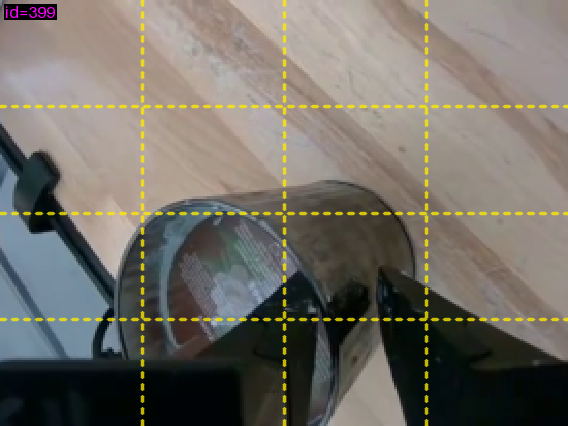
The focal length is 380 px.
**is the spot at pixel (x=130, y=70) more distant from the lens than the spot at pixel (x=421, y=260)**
yes

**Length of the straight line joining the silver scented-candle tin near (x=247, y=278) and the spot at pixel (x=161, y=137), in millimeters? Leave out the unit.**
133

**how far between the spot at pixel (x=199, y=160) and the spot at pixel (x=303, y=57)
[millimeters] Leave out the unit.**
80

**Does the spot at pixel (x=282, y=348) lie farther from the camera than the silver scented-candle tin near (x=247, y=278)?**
no

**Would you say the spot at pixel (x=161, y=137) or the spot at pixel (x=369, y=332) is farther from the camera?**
spot at pixel (x=161, y=137)

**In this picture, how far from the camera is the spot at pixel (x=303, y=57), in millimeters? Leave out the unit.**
175

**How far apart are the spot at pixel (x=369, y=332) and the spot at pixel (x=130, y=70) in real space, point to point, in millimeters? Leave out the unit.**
203

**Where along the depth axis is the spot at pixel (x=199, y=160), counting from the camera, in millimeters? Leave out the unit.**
215

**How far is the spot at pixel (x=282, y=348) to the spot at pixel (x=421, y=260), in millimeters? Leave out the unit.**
118

